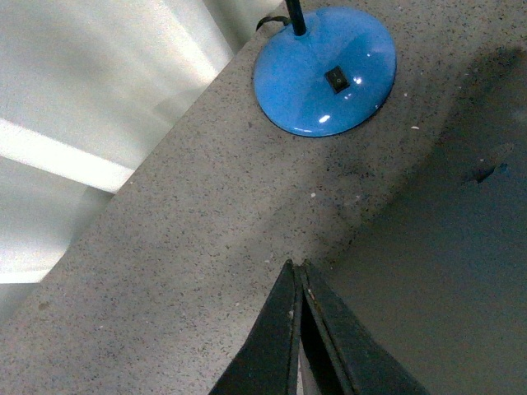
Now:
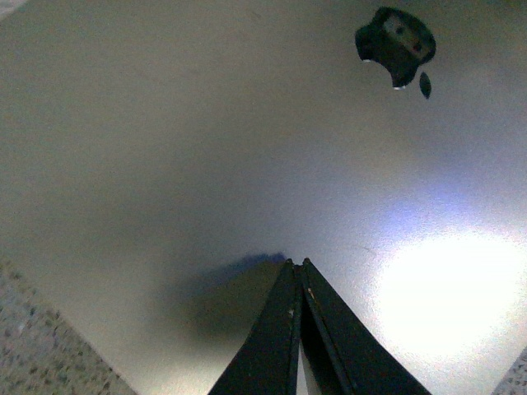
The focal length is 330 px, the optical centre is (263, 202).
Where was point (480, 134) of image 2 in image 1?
out of view
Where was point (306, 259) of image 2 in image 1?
on the gripper
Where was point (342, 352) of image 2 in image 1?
on the gripper
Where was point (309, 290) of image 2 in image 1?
on the gripper
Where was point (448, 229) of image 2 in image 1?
out of view
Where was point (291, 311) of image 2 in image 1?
on the gripper
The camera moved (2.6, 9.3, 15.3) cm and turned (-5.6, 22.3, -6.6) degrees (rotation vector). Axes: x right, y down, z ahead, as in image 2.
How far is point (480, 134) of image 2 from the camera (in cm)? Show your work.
Match in image 1: out of view, so can't triangulate
Estimated depth ≈ 12.0 cm
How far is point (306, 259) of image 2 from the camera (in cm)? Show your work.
Match in image 1: it moves with the camera, so can't triangulate
Estimated depth ≈ 9.1 cm
